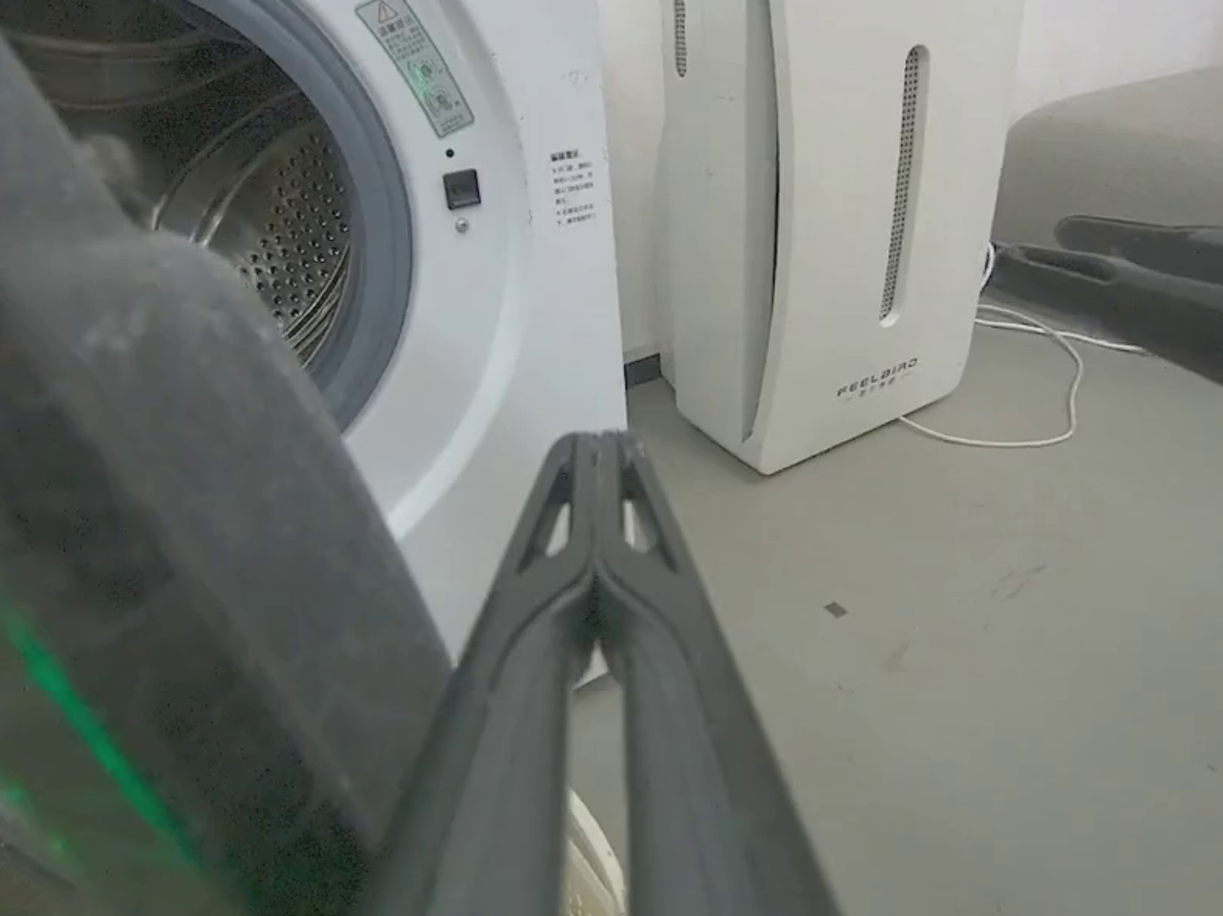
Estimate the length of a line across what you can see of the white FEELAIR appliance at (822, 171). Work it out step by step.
Actual size: about 41.0 cm
Edges: (660, 171), (998, 171)
Size in pixels = 998 - 660 = 338 px
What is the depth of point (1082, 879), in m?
0.54
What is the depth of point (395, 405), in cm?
50.3
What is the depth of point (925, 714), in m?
0.67
